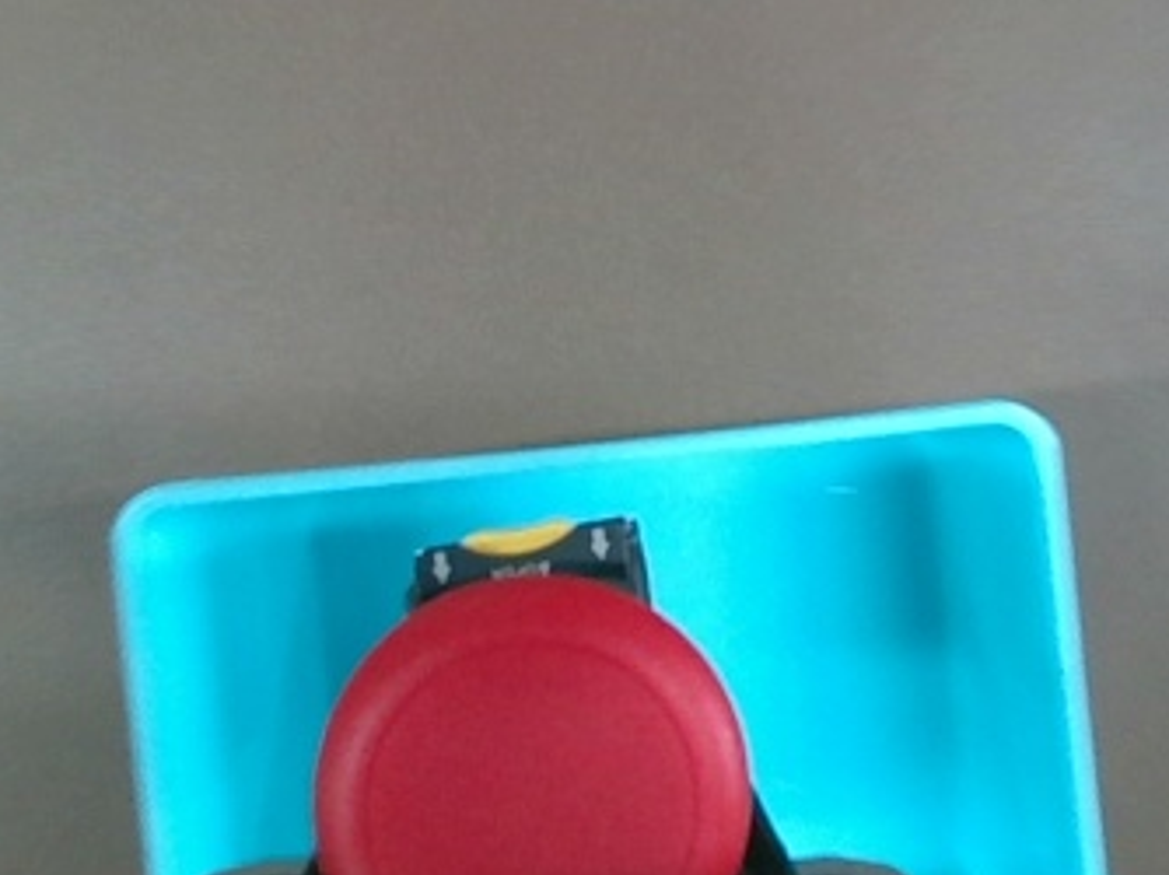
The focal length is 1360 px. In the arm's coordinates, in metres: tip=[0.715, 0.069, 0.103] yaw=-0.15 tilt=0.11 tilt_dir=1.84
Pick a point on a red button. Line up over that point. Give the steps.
Red button: at (533, 803)
Spot straight below the gripper: (559, 804)
Gap right in the image ≈ 0.002 m
Gap up in the image ≈ 0.018 m
Image right, in the arm's axes = (cos(yaw), sin(yaw)) = (cos(-0.15), sin(-0.15)) = (0.989, -0.149)
Image up, in the arm's axes = (-sin(yaw), cos(yaw)) = (0.149, 0.989)
Move = gap right * image right + gap up * image up = 0.002 * (0.989, -0.149) + 0.018 * (0.149, 0.989) = (0.005, 0.018) m
New position = tip + move = (0.715, 0.069) + (0.005, 0.018) = (0.720, 0.087) m
Distance to move = sqrt(0.005^2 + 0.018^2) = 0.019 m
Lined up already (within 0.02 m)? 0.019 < 0.02, so yes
